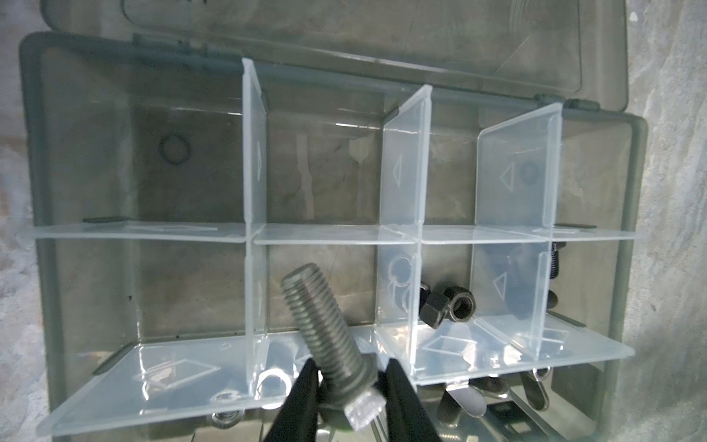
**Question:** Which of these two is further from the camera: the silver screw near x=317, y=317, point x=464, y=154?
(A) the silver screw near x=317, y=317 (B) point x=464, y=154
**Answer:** (B) point x=464, y=154

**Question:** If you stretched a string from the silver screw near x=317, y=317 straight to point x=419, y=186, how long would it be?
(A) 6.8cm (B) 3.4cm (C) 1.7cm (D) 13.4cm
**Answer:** (A) 6.8cm

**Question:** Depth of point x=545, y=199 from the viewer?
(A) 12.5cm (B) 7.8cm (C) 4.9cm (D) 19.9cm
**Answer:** (A) 12.5cm

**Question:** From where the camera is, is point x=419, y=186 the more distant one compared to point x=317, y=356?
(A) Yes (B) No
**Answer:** (A) Yes

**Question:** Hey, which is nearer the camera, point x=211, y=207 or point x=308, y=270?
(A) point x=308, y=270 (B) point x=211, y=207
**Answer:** (A) point x=308, y=270

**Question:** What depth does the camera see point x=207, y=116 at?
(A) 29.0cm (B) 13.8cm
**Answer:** (B) 13.8cm

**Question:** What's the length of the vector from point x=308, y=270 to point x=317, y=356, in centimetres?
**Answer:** 2.6cm.

